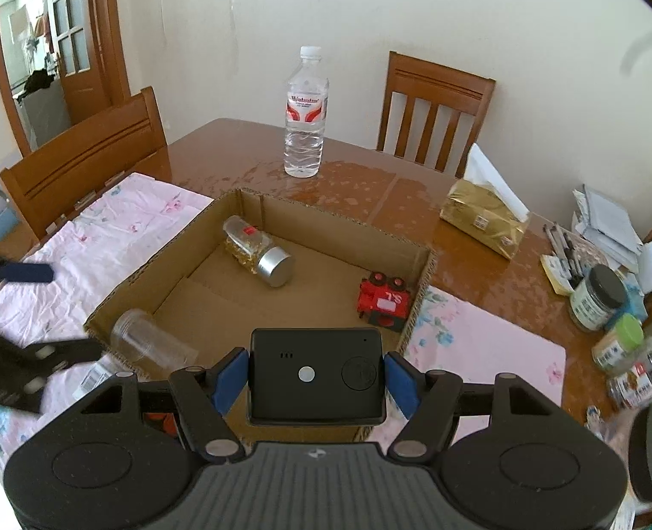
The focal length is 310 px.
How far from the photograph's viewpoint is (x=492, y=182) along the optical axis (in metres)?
0.388

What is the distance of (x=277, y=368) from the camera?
12.4 centimetres

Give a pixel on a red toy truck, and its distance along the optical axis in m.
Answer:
[383, 303], 0.304 m

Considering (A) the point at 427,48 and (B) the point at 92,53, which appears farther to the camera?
(B) the point at 92,53

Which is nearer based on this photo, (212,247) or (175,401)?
(175,401)

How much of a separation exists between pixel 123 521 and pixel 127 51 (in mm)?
2209

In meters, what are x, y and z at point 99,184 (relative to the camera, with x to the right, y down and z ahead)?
(-0.480, -0.179, 0.539)

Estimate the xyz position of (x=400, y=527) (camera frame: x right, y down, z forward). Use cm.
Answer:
(1.2, 3.9, 3.5)

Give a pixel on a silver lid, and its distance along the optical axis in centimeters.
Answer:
(276, 266), 31.7 centimeters

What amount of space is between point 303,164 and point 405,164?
0.683ft

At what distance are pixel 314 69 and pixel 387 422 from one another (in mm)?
457

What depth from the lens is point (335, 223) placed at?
0.353 meters

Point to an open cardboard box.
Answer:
(421, 266)

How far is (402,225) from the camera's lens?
460 mm

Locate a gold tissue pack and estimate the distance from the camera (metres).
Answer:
[483, 221], 0.424 metres

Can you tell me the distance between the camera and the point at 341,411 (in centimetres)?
11.7

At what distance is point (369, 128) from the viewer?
4.019 feet

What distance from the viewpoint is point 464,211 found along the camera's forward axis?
0.438 meters

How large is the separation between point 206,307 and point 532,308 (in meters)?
0.413

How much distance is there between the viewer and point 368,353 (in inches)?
5.10

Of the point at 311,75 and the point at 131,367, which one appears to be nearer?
the point at 131,367

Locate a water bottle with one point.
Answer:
(305, 116)

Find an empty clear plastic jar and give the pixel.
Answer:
[150,345]
